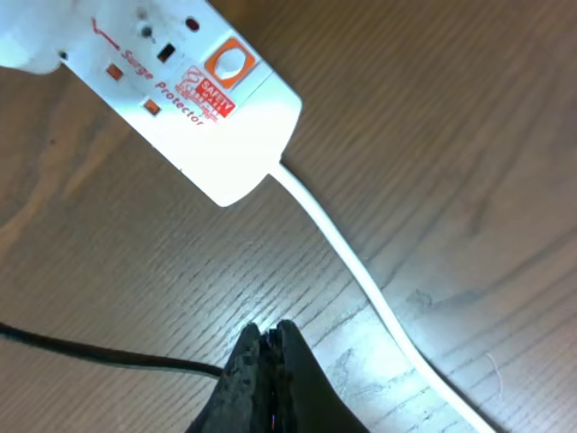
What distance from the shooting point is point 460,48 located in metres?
0.21

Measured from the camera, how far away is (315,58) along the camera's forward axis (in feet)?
0.67

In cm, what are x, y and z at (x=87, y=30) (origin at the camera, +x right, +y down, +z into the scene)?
(-8.9, -8.2, 16.4)

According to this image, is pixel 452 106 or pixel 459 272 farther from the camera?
pixel 459 272

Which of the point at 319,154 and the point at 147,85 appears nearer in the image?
the point at 147,85

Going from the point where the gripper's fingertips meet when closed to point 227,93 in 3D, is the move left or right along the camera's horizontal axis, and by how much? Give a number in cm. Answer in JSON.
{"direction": "left", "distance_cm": 2.1}

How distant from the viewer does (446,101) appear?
21.9 centimetres

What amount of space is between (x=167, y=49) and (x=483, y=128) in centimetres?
17.3

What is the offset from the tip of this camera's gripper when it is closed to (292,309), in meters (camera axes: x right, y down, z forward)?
(0.010, 0.020, 0.136)

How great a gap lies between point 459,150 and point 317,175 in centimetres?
8.1

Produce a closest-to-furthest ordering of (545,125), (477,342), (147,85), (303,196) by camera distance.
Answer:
1. (147,85)
2. (303,196)
3. (545,125)
4. (477,342)

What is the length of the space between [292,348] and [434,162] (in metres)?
0.18

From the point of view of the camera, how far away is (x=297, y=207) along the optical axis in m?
0.22

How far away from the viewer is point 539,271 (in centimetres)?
24.8

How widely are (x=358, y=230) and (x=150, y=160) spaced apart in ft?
0.40

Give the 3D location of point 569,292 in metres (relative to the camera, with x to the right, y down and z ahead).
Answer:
(0.173, 0.047, 0.254)

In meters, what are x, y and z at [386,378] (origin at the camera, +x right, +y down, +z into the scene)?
(0.060, 0.100, 0.247)

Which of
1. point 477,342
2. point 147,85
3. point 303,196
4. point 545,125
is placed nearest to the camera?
point 147,85

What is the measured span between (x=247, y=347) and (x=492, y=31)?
0.22 meters

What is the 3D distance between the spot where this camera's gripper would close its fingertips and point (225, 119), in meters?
0.12

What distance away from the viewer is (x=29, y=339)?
214mm

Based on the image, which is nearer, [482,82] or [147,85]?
[147,85]

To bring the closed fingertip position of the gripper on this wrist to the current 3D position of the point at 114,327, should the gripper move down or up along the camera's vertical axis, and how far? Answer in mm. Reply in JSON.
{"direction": "down", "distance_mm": 30}

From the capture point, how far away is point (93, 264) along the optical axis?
21.0cm

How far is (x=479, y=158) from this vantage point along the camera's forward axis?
22.8 centimetres

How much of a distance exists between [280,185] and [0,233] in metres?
0.15

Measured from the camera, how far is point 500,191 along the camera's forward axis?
234 millimetres
